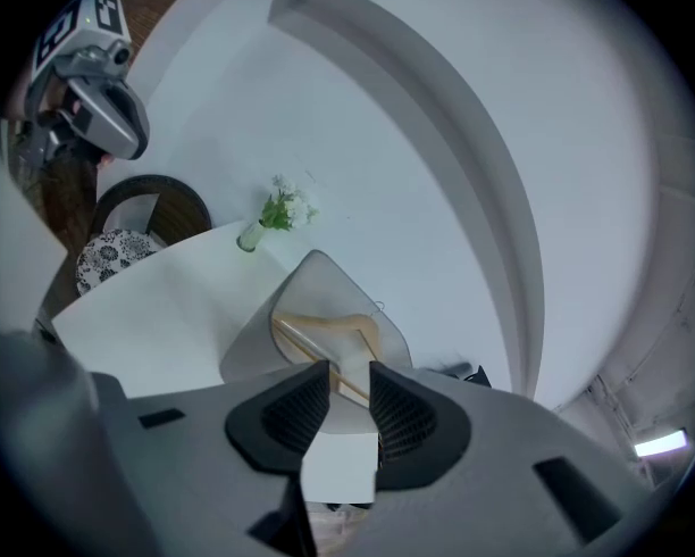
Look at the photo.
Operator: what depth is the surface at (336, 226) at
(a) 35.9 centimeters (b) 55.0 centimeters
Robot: b
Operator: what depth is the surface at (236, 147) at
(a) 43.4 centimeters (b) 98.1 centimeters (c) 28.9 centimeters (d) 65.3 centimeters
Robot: a
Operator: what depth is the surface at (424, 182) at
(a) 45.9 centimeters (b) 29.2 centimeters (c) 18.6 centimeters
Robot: a
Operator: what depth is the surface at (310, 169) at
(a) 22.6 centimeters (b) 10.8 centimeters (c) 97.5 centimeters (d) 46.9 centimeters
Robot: d
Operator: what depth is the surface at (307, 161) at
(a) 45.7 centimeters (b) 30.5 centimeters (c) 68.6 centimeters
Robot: a
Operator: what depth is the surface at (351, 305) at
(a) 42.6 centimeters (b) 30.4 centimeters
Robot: a
